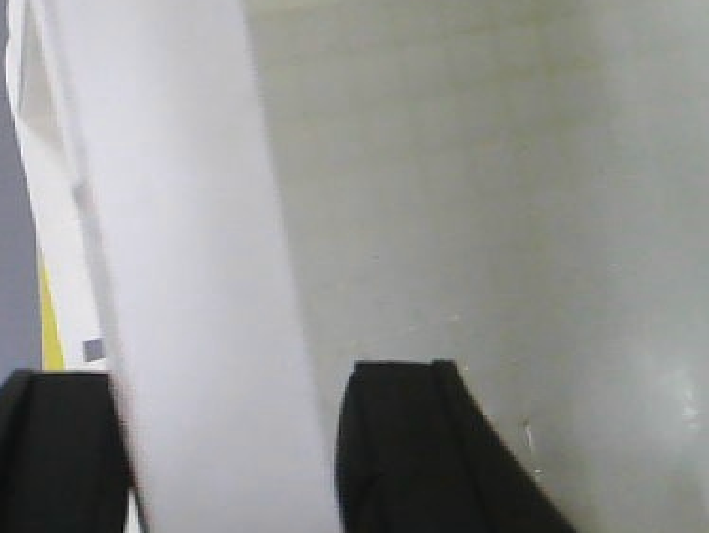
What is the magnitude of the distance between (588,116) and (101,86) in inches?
11.17

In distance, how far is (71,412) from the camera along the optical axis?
0.323 feet

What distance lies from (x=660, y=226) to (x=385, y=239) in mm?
97

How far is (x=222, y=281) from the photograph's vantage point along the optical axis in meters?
0.082

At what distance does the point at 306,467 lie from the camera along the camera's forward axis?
8.3 cm

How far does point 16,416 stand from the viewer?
0.096 metres

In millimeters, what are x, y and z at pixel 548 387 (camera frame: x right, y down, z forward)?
(65, 41, 334)

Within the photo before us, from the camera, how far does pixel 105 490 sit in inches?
3.59

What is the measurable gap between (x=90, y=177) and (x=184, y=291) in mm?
13

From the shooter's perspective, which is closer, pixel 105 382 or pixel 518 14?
pixel 105 382

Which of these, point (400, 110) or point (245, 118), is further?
point (400, 110)

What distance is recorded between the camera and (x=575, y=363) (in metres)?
0.338

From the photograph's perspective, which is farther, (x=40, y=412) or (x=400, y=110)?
(x=400, y=110)

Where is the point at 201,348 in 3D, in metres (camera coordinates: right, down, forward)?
(-0.013, 0.007, 0.082)

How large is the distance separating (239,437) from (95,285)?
0.018m

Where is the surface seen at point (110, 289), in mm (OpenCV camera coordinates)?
(-21, 2, 81)

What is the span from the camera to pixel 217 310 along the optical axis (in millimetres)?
82

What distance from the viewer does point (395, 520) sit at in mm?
85

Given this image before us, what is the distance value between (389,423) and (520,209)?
24.9 centimetres

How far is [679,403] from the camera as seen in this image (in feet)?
1.151
